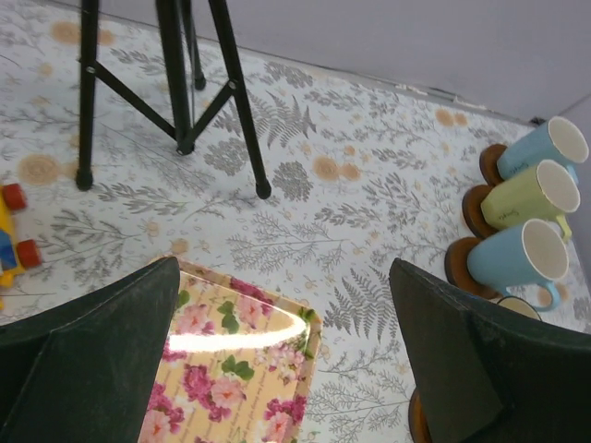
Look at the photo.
Measured from the camera, the spot at column 161, row 291 is 13 centimeters away.
distance from the spot at column 161, row 291 to the spot at column 189, row 293 is roughly 28 centimeters
The spot at column 189, row 293 lies at roughly 40 centimeters from the camera.
Measured from the camera, the spot at column 403, row 73 is 66 centimeters away.
The camera is separated from the spot at column 387, row 424 by 43 centimeters.
